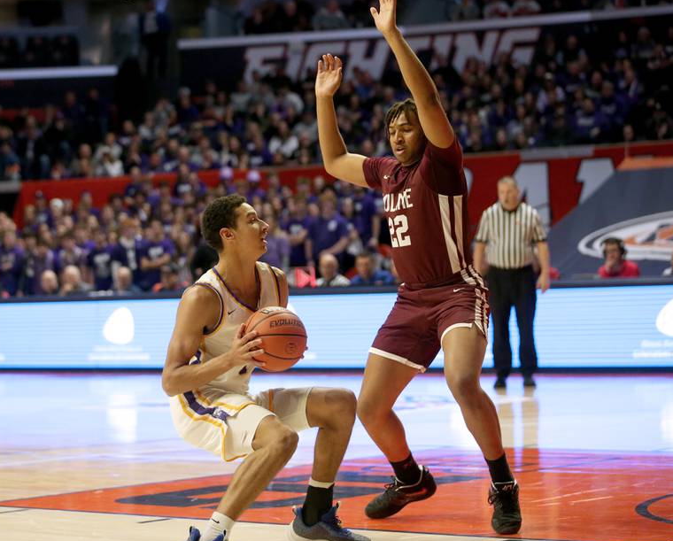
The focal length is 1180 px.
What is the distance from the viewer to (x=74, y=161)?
2298 cm

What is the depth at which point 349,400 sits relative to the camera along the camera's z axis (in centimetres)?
500

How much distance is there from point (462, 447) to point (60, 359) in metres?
9.48

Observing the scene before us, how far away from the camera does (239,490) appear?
4.54m

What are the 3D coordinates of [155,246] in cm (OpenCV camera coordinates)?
(-267, -35, 1743)

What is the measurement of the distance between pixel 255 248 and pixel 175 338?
0.54 meters

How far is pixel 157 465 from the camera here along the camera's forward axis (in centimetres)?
760

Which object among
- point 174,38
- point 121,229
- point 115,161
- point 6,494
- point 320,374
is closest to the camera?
point 6,494

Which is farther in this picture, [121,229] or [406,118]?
[121,229]

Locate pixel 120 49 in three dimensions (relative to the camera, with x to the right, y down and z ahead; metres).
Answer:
(-5.25, -5.39, 28.80)

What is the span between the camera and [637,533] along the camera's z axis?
16.1ft

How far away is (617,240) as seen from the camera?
13974mm

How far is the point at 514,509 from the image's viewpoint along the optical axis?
5.14 meters

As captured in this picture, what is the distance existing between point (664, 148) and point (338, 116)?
6.41m

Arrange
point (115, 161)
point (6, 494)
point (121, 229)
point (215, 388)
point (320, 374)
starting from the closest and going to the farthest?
1. point (215, 388)
2. point (6, 494)
3. point (320, 374)
4. point (121, 229)
5. point (115, 161)

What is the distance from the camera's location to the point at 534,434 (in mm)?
8591

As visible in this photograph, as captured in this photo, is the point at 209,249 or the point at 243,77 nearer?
the point at 209,249

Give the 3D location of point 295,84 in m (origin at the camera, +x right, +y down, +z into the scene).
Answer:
(-0.86, -3.89, 24.72)

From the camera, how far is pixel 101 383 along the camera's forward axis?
47.7ft

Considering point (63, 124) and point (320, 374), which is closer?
point (320, 374)

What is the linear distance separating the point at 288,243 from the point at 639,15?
9649 millimetres

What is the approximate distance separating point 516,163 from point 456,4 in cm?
738

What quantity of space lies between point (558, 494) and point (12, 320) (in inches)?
470
